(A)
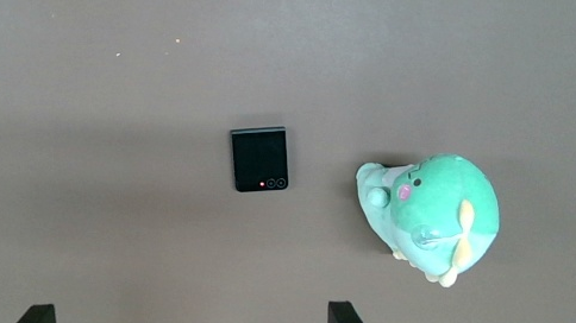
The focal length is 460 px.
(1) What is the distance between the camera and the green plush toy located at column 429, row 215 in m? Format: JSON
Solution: {"result_m": 0.448}
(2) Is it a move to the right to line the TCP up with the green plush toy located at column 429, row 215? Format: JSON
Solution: {"result": true}
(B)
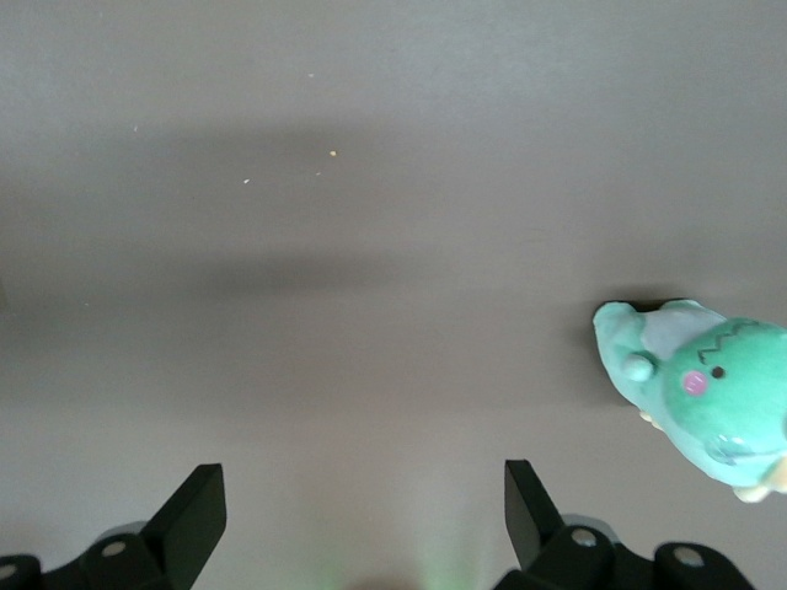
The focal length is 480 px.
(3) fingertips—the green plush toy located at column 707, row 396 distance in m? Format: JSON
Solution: {"result_m": 0.279}
